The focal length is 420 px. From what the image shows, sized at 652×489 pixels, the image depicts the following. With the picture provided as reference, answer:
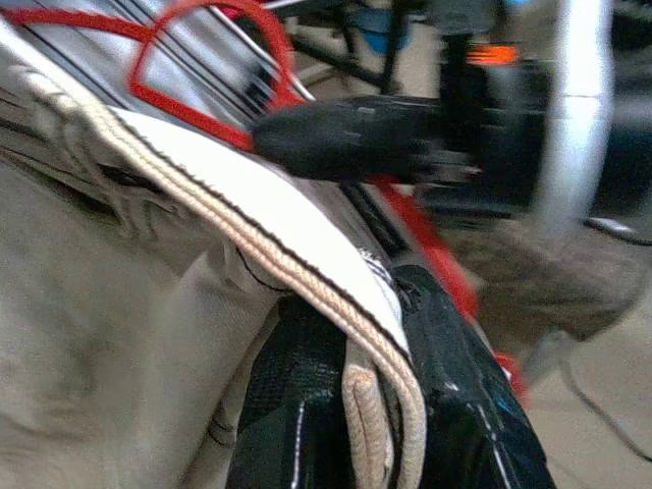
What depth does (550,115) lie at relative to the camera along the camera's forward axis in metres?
0.113

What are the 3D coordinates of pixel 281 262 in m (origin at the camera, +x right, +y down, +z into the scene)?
(-0.007, 0.003, 0.060)

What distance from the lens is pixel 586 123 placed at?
0.349 feet

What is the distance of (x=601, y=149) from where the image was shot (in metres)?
0.108

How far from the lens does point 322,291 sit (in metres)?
0.060

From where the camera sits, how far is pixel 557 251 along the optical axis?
2.188 ft

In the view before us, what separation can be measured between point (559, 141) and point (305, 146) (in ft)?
0.273

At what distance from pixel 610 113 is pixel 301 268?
9.8 cm

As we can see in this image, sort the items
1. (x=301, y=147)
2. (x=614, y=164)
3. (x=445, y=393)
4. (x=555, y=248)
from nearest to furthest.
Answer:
(x=445, y=393) → (x=614, y=164) → (x=301, y=147) → (x=555, y=248)

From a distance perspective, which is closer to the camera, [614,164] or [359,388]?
[359,388]

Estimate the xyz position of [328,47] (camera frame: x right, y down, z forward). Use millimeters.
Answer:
(-2, -418, 885)

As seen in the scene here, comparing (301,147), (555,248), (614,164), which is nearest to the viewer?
(614,164)

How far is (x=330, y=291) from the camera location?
0.060m

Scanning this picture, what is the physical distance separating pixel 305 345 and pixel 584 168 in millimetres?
93

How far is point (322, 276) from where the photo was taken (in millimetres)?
61

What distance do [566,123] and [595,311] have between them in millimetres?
640

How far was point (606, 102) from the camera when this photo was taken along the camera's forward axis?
10.8 cm

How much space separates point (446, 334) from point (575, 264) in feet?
2.287

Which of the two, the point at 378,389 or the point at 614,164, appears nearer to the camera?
the point at 378,389

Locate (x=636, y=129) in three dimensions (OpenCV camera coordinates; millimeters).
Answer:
(80, -30, 109)

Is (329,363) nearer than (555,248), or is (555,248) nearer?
(329,363)

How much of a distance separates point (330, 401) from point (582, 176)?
3.76 inches

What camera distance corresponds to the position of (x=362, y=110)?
14.9cm
